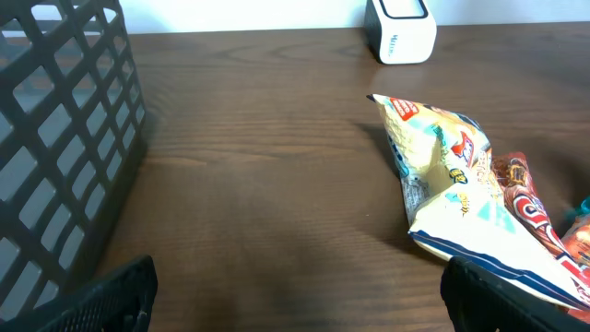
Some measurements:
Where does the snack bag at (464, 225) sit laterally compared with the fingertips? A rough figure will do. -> Right: 10 cm.
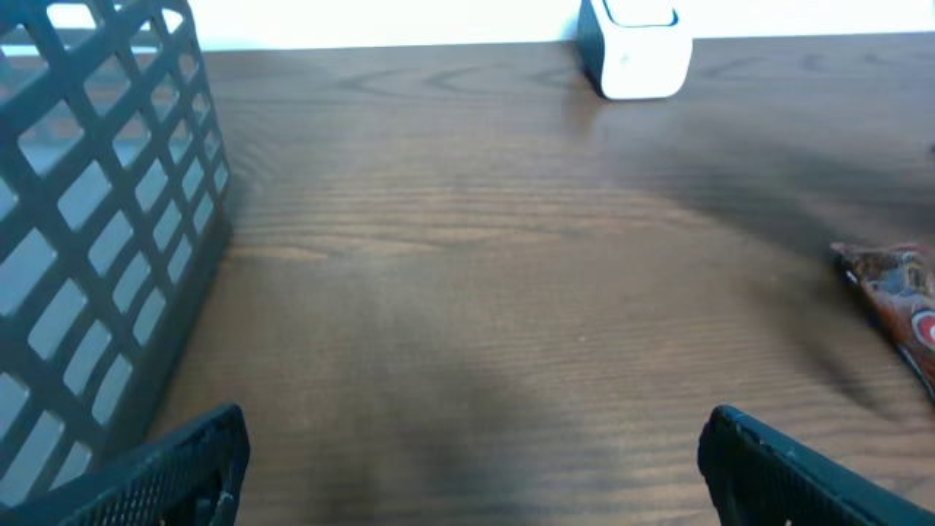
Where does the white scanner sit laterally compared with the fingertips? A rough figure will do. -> Right: 15 cm.
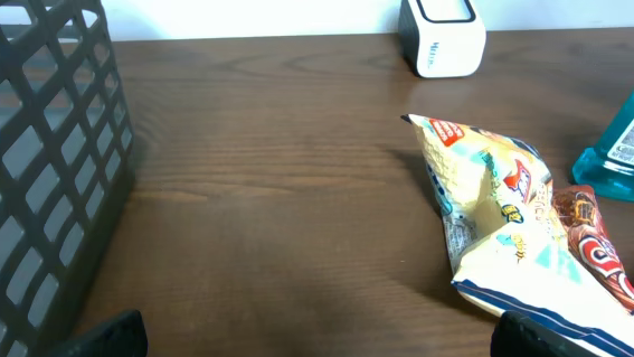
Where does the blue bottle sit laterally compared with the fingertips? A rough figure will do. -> Right: 26 cm.
